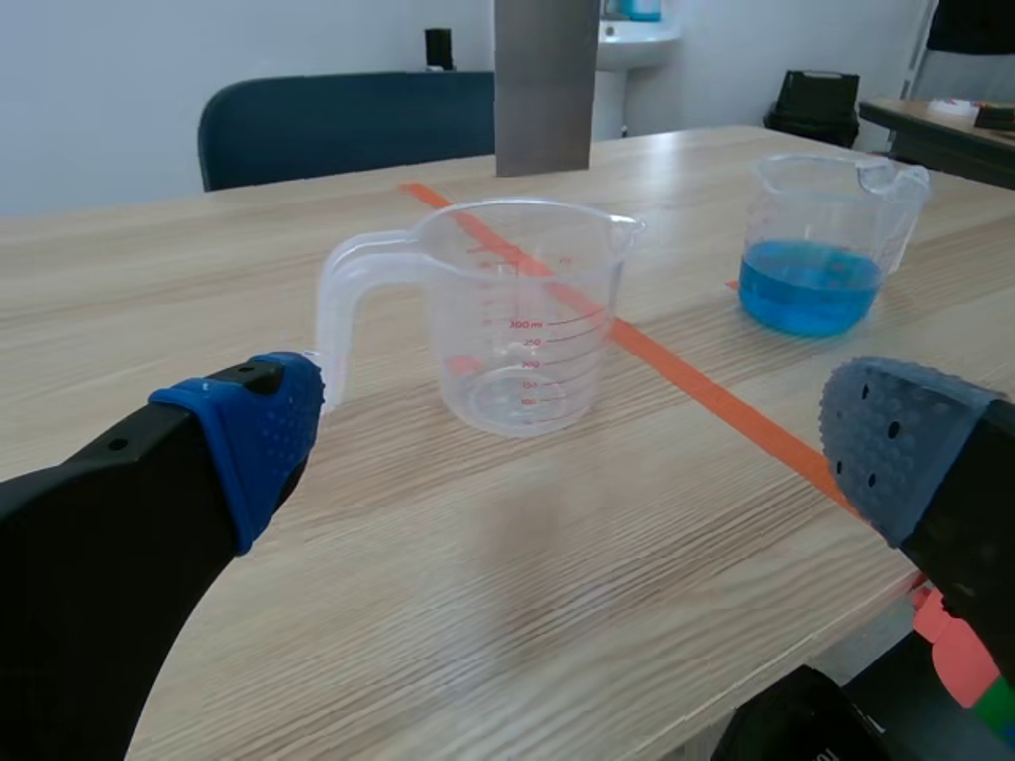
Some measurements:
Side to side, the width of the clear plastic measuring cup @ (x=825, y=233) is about 3.4 inches.
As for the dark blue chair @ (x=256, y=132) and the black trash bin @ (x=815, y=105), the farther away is the black trash bin.
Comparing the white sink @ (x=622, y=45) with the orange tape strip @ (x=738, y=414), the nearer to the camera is the orange tape strip.
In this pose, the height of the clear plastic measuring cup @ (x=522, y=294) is 3.4 inches.
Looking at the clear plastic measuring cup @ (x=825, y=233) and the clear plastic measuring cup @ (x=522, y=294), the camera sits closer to the clear plastic measuring cup @ (x=522, y=294).
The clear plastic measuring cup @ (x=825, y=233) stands 3.4 inches high.
